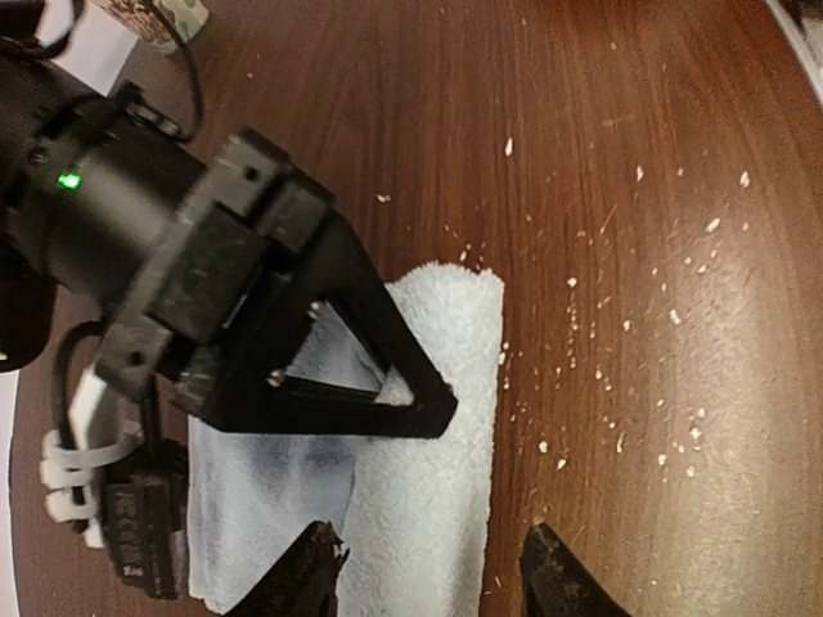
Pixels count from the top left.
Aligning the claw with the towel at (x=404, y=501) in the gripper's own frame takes 0.8 centimeters left and 3.9 centimeters down.
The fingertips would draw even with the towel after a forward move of 5.0 centimeters.
